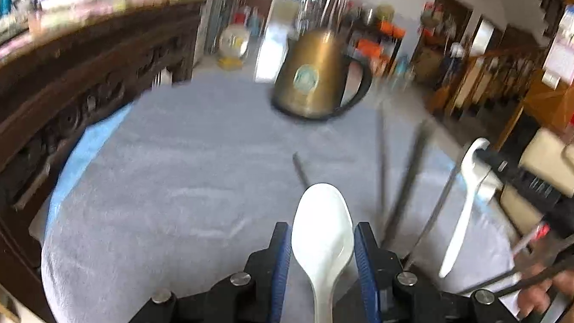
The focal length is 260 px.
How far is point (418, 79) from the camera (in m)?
4.666
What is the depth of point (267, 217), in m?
0.349
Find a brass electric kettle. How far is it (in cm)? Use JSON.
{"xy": [309, 88], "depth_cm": 55.3}
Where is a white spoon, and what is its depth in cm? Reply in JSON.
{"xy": [323, 225], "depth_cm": 12.5}
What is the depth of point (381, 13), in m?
3.957
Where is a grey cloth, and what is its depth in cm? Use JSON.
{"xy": [188, 189], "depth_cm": 33.9}
